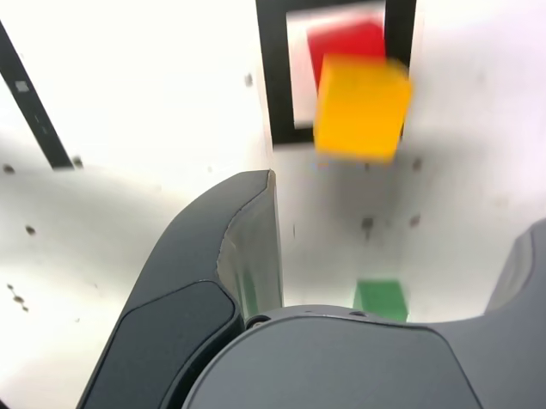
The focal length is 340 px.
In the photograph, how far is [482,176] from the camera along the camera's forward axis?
0.263m

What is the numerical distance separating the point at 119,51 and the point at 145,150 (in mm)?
73

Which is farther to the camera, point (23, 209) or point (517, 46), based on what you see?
point (23, 209)

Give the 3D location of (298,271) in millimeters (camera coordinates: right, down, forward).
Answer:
(25, 65, 330)

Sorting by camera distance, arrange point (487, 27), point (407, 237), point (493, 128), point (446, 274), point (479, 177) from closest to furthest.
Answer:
point (487, 27) → point (493, 128) → point (479, 177) → point (407, 237) → point (446, 274)

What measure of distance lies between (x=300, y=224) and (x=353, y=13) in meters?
0.167

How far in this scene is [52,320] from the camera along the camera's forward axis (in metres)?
0.400

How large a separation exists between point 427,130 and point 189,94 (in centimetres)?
17.5

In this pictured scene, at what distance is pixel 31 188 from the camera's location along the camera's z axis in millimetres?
294

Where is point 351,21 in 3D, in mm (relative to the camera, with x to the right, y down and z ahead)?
(49, -115, 209)

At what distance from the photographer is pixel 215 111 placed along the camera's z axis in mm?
246

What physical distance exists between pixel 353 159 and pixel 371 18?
0.318ft

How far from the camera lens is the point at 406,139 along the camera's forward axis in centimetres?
25.0

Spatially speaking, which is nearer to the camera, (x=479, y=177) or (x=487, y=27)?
(x=487, y=27)

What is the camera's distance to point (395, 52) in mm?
218

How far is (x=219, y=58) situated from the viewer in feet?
0.742

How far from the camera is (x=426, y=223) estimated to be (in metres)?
0.291

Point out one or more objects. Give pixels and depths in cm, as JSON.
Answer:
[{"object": "yellow cube", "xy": [361, 106], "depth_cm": 17.1}, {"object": "green cube", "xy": [381, 300], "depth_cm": 32.1}, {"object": "red cube", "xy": [342, 43], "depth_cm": 18.7}]
